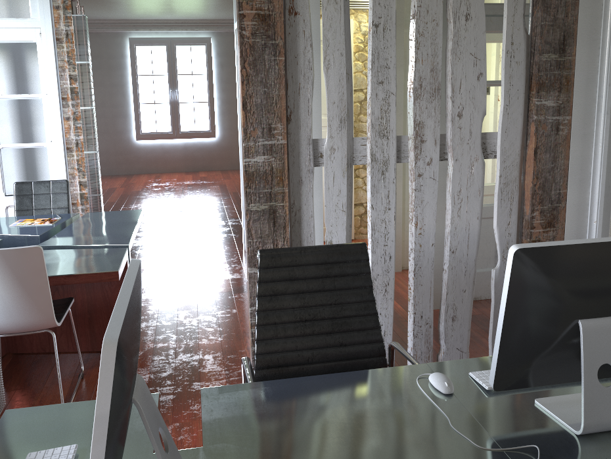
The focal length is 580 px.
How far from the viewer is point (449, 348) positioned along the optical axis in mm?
2762

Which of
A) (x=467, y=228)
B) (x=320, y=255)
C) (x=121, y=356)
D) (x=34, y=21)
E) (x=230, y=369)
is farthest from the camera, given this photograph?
(x=34, y=21)

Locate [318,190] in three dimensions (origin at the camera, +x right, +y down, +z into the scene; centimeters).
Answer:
(6, -19, 274)

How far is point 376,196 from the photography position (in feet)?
8.28

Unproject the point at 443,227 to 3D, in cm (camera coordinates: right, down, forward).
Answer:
(99, -2, 417)

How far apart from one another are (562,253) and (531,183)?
127cm

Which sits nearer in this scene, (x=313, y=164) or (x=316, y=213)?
(x=313, y=164)

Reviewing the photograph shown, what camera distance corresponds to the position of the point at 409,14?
15.5 feet

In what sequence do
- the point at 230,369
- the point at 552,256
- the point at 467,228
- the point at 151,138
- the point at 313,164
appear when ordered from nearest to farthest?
the point at 552,256 < the point at 313,164 < the point at 467,228 < the point at 230,369 < the point at 151,138

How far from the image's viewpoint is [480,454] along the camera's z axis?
4.67 feet

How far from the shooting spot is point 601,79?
8.36 feet

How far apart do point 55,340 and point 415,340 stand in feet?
5.85

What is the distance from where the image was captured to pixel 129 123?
37.7 ft

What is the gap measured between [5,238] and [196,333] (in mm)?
1492

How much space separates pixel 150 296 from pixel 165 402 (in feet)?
5.60

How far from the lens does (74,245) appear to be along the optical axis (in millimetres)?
3699

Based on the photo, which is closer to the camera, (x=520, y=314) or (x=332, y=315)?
(x=520, y=314)

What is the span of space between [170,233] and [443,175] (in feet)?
12.1

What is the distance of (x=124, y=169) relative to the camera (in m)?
11.7

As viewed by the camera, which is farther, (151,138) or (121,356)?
(151,138)

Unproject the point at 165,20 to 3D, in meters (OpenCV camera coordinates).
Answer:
(-2.71, -4.03, 11.03)

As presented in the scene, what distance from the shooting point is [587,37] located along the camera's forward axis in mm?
2498

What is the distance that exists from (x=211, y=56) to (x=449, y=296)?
9.79 m
